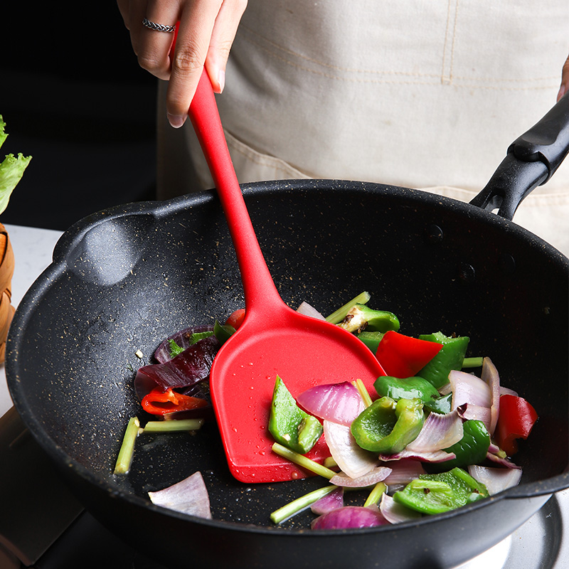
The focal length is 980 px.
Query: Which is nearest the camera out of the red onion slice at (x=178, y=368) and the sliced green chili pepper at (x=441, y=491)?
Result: sliced green chili pepper
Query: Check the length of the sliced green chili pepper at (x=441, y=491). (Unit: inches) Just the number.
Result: 1.7
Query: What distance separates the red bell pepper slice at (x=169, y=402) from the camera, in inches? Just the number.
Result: 20.7
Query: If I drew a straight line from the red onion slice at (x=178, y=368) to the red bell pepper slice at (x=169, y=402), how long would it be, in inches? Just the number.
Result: 0.8
